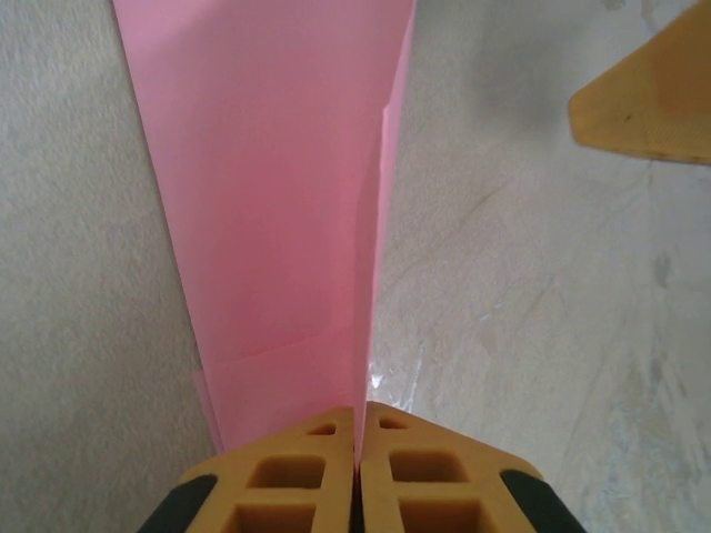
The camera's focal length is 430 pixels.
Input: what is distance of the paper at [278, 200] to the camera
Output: 112 mm
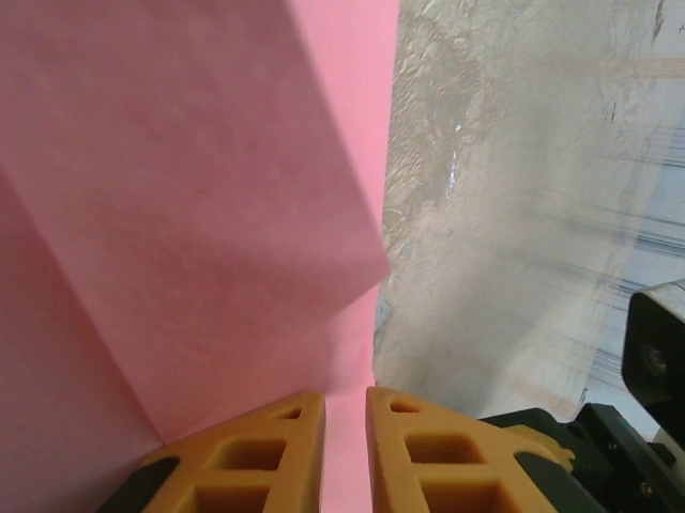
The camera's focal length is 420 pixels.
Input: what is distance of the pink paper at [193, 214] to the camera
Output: 60 mm
